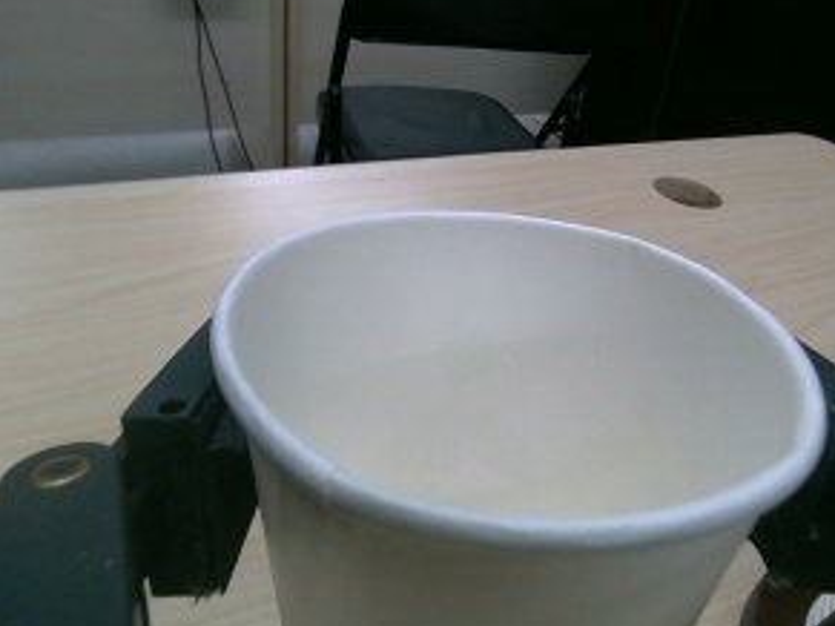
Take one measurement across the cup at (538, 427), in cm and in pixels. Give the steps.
True size ≈ 5.5 cm
Edges: (245, 427), (822, 427)
Size in pixels = 822 − 245 = 577 px
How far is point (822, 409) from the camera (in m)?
0.063
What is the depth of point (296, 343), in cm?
8.6
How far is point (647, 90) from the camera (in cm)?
146.2
